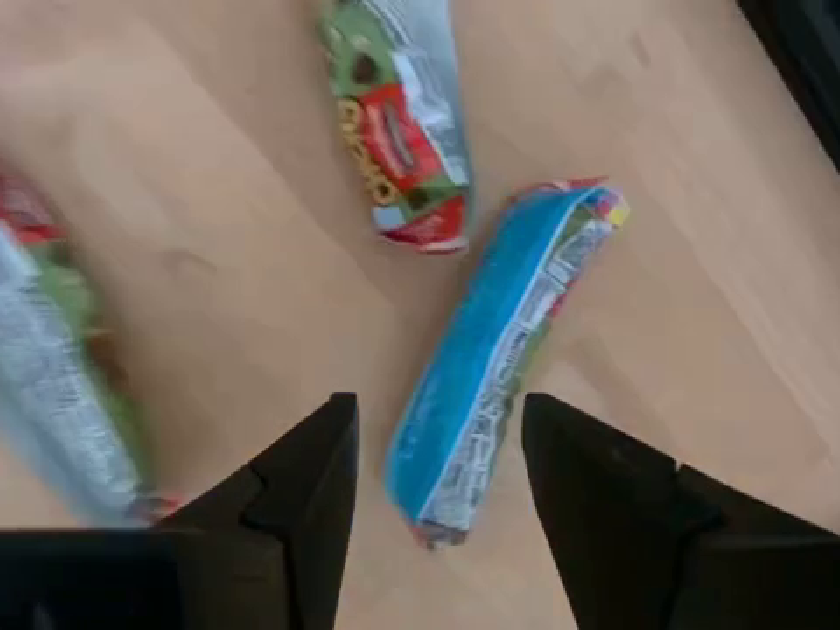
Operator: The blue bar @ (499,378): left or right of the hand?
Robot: Right
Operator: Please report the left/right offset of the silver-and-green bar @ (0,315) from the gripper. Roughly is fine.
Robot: 11 cm to the left
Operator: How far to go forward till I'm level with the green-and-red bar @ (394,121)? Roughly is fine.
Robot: 7 cm
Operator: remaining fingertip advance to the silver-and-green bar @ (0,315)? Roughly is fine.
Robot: 4 cm
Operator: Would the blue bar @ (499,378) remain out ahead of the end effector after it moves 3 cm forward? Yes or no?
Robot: Yes
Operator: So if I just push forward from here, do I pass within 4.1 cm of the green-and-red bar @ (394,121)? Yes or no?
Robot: No
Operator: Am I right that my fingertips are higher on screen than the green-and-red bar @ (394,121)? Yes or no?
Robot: No
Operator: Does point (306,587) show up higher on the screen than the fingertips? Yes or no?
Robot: No
